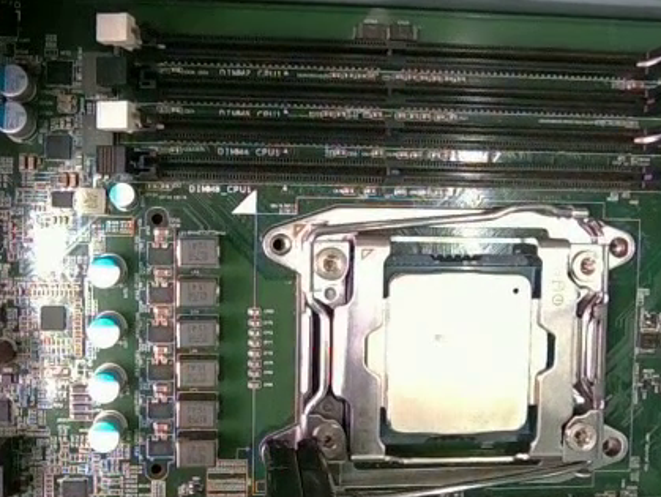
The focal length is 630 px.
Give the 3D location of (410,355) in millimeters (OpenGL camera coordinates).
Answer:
(21, -28, -168)

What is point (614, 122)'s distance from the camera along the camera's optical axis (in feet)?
0.60

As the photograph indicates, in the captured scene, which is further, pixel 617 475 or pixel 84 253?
pixel 617 475

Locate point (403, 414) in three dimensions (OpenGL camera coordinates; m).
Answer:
(0.019, -0.044, -0.168)

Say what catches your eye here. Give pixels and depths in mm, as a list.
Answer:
- cpu [458,349]: 169 mm

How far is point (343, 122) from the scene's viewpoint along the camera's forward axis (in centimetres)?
16.9

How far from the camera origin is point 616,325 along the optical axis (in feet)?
0.61

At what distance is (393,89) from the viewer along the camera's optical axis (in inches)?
6.70

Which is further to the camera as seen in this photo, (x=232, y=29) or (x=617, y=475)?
(x=617, y=475)

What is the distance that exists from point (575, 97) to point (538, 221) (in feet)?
0.12

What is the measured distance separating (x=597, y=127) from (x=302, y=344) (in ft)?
0.33

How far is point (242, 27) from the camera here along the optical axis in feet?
0.54

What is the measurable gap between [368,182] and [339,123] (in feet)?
0.06

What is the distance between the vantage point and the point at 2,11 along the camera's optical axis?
15.3cm

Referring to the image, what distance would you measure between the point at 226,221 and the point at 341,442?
0.217ft

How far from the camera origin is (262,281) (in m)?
0.17

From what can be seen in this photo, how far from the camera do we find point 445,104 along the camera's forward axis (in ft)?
0.57
